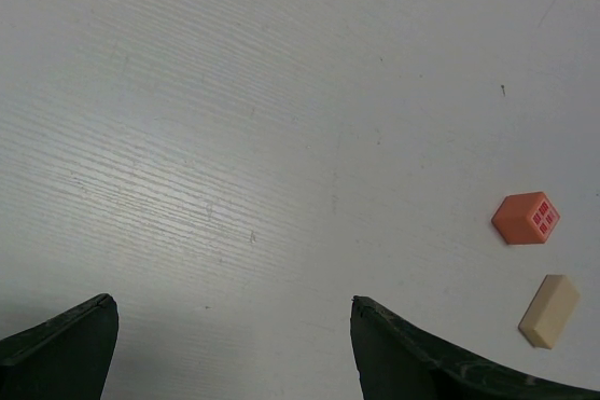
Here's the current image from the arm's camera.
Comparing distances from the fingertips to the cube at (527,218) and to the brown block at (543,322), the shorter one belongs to the cube.
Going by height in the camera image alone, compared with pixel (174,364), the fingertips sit higher.
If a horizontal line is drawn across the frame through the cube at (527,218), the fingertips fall below it.
